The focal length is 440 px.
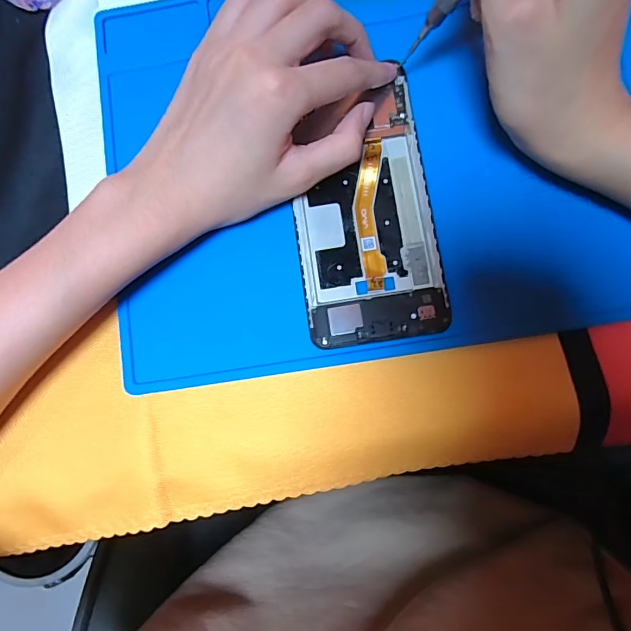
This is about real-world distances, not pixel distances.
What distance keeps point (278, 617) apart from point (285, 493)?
13.5 cm

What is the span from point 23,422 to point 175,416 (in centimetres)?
8.6

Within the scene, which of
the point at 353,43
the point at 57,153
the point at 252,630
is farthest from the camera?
the point at 252,630

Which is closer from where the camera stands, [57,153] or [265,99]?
[265,99]

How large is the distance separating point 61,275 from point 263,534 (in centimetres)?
26.3

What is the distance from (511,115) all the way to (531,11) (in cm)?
3.9

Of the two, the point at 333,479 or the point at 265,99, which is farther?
the point at 333,479

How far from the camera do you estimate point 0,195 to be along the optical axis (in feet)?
0.83

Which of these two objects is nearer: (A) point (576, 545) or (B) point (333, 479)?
(B) point (333, 479)

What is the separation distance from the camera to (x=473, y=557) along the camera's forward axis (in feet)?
1.09

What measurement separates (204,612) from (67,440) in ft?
0.48

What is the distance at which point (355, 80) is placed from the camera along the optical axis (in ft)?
0.68

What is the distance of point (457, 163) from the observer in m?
0.23

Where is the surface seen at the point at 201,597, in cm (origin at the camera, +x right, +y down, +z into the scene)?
(-7.7, 18.9, 29.3)

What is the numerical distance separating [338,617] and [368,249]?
0.26m

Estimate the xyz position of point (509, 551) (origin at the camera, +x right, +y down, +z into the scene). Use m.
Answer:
(0.147, 0.179, 0.331)

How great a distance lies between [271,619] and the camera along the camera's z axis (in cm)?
29.7

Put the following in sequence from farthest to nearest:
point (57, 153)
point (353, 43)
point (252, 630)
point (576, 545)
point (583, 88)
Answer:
point (576, 545) > point (252, 630) > point (57, 153) > point (353, 43) > point (583, 88)

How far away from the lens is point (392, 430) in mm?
225

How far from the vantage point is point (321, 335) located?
0.723 feet

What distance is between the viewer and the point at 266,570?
1.091 feet

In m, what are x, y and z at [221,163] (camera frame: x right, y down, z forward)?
(-0.044, -0.071, 0.204)

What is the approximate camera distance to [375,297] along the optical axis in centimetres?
22.1
